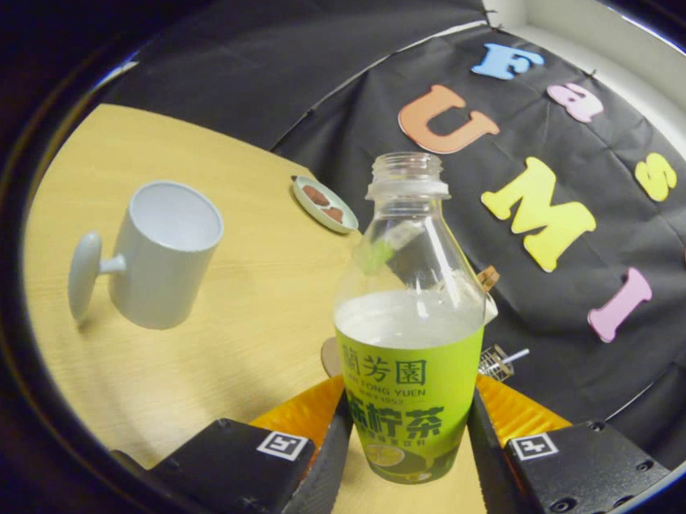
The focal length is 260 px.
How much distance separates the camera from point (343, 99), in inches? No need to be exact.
34
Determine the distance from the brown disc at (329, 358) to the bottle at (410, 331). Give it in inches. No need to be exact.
10
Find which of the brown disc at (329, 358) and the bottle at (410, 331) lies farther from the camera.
brown disc
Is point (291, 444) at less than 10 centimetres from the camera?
Yep
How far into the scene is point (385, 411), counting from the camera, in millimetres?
86
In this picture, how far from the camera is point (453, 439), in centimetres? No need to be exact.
9
